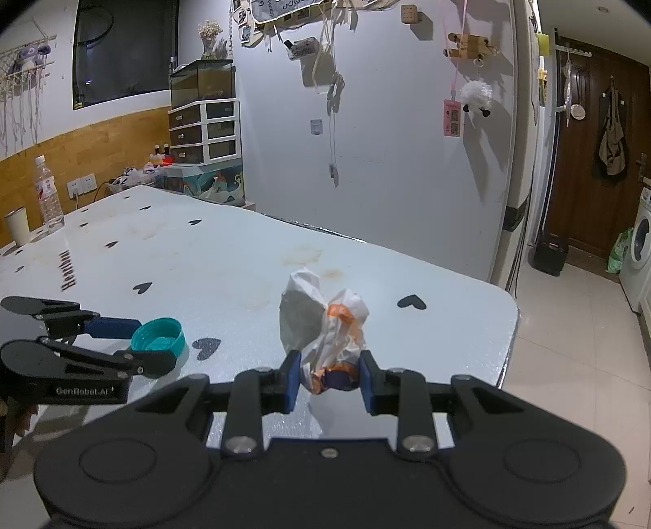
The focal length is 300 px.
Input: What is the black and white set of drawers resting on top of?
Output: It is resting on a teal box with a colourful pattern.
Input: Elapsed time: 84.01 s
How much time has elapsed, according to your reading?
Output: 84.01 s
Input: I need the actual distance from the point at [112, 309] to the teal cap at [159, 335], not the on-screen one. Give it in centimeters. Leave out the unit.
Output: 11
Input: Find the distance between the teal cap at [159, 335] and the camera. Give it in centimeters. Leave out the unit.
Output: 23
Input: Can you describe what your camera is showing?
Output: My gripper is holding a crumpled white wrapper with orange and blue markings above a white table, with another gripper near a teal cap on the left and a hallway with a washing machine on the right.
